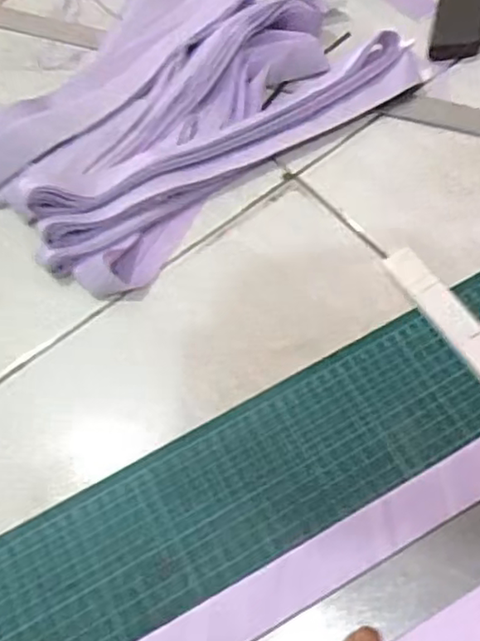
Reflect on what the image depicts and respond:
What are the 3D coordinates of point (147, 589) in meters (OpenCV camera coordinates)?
(-0.056, 0.164, 0.403)

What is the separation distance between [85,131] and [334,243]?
0.239 meters

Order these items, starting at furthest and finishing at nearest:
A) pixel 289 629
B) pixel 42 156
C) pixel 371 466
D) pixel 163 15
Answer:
1. pixel 163 15
2. pixel 42 156
3. pixel 371 466
4. pixel 289 629

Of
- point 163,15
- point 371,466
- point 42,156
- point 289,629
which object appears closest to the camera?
point 289,629

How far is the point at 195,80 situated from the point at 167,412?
0.304 metres

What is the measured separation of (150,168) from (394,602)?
0.369m

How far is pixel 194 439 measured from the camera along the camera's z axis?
1.450 feet

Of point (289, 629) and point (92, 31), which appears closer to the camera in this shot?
point (289, 629)

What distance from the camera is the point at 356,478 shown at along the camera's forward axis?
1.375 feet

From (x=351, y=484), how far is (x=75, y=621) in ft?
0.617

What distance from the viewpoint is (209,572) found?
403mm

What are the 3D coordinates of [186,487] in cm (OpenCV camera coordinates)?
(-3.4, 11.0, 42.8)

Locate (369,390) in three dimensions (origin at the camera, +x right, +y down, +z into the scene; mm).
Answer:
(92, 49, 444)

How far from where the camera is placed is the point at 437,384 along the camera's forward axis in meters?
0.441

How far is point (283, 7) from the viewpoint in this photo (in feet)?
1.896

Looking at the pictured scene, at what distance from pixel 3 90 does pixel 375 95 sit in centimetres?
35.2

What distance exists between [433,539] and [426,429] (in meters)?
0.072

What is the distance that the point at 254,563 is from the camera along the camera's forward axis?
1.316ft

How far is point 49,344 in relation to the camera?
490mm

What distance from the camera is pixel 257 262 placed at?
0.508m

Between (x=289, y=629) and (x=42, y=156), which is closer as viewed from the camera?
(x=289, y=629)

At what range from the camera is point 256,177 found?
538 mm

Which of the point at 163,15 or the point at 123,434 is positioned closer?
the point at 123,434
